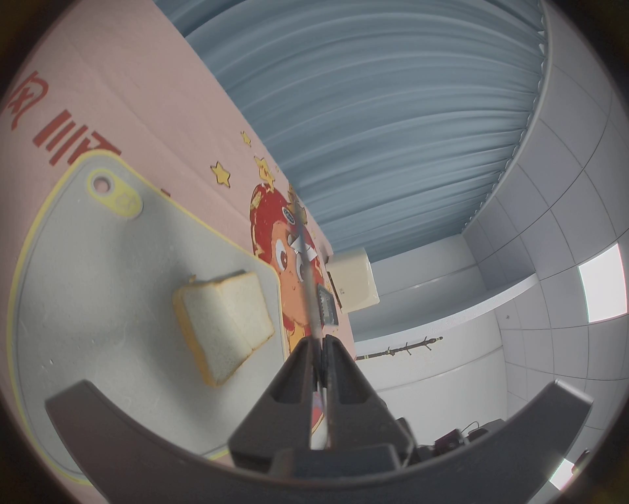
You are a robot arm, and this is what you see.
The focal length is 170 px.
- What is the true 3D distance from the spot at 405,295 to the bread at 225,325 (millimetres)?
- Roughly 2932 mm.
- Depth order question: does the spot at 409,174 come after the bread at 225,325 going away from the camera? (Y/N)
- Y
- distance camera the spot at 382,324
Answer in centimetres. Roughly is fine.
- Somewhere near 249 cm.
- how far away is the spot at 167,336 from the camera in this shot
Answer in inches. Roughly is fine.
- 3 in from the camera.
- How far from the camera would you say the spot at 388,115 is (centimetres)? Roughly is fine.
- I'd estimate 76 cm.
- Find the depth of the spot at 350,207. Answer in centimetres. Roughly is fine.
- The depth is 149 cm.
